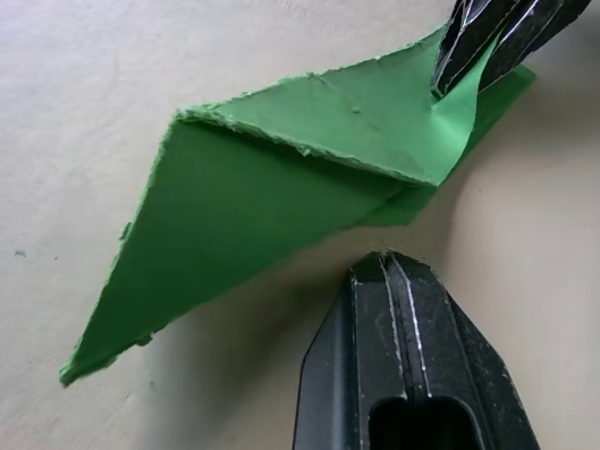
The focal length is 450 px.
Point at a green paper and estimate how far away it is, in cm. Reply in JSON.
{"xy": [262, 172], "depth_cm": 7.2}
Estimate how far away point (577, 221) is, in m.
0.113
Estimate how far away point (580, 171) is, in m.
0.121
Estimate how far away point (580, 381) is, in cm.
9.2
